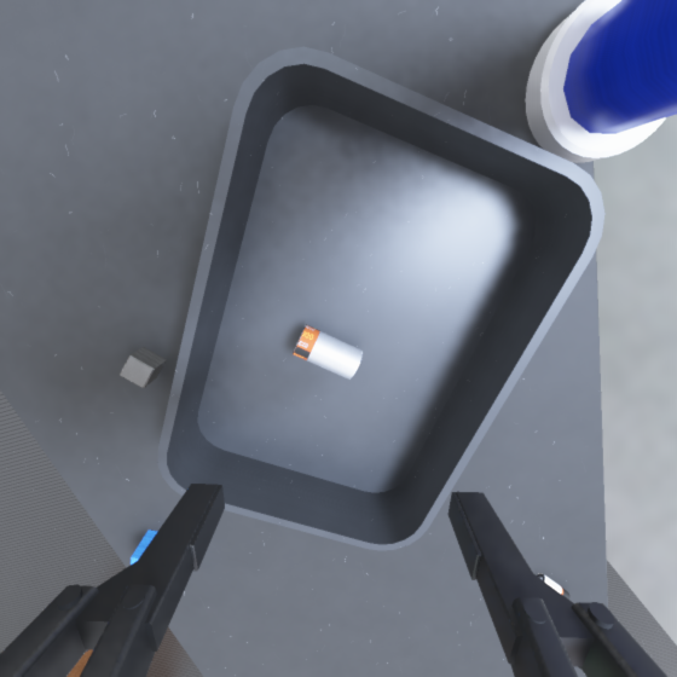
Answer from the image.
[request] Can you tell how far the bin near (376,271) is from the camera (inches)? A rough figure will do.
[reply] approximately 10 inches
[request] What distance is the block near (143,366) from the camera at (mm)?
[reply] approximately 255 millimeters
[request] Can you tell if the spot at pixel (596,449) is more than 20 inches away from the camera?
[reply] no
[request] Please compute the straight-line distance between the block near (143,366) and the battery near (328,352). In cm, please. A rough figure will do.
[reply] approximately 15 centimeters
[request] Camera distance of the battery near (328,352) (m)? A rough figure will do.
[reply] approximately 0.24 meters
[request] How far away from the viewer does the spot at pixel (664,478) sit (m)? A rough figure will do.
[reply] approximately 0.64 meters
